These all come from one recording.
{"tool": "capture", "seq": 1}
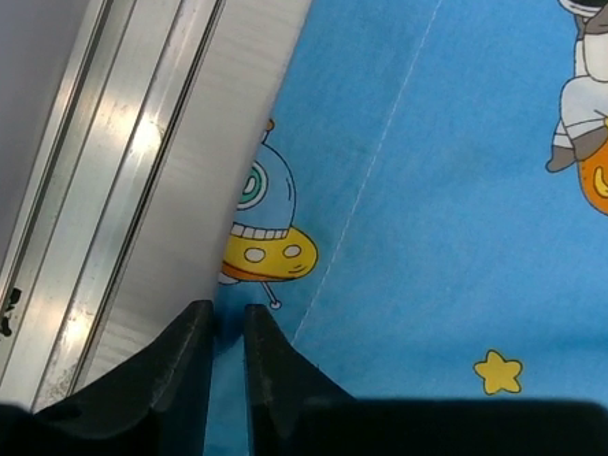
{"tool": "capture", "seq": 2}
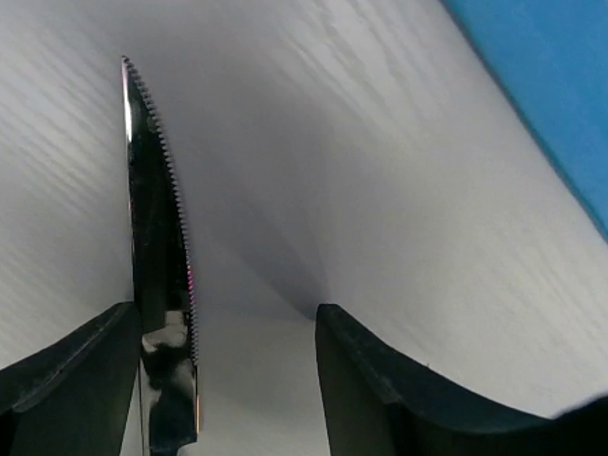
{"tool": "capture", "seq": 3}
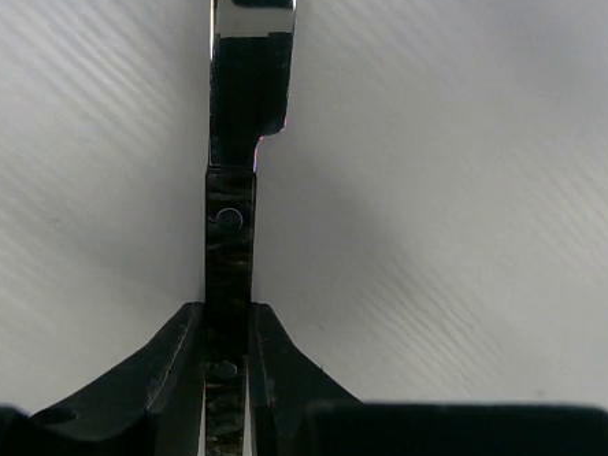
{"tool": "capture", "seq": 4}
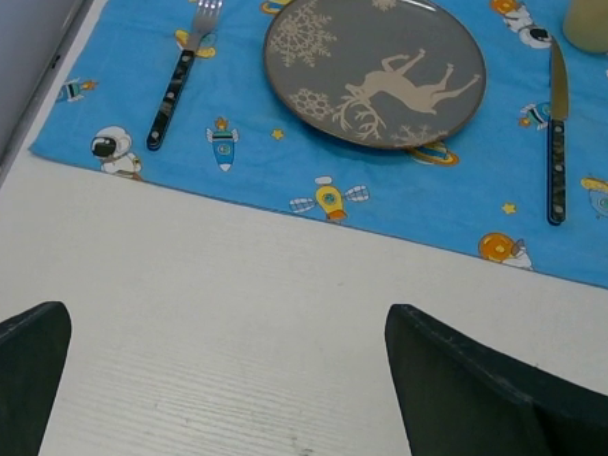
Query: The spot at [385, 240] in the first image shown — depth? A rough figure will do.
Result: Around 15 centimetres.
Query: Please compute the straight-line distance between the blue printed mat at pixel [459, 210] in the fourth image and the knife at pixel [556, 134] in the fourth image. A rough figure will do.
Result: Around 13 centimetres.
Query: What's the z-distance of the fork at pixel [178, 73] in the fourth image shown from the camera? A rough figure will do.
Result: Around 50 centimetres.
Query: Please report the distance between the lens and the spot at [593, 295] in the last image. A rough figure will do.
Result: Around 45 centimetres.
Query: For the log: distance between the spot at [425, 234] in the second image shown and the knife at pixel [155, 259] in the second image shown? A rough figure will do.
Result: Around 7 centimetres.
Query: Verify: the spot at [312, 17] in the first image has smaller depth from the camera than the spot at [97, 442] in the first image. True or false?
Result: False.
